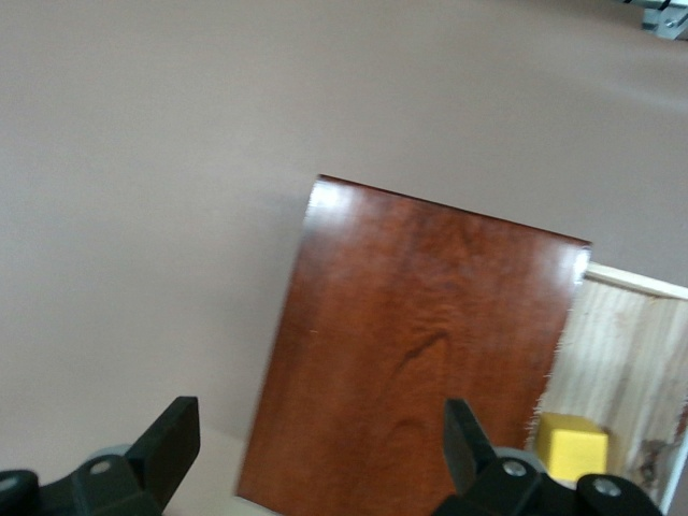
How far back from the lens is the box located at [410, 367]?
Answer: ~15.4 inches.
Give me the depth of the block located at [570, 445].
Answer: ~15.7 inches.
How far is the spot at [329, 159] from where the picture was taken?
Answer: ~24.6 inches.
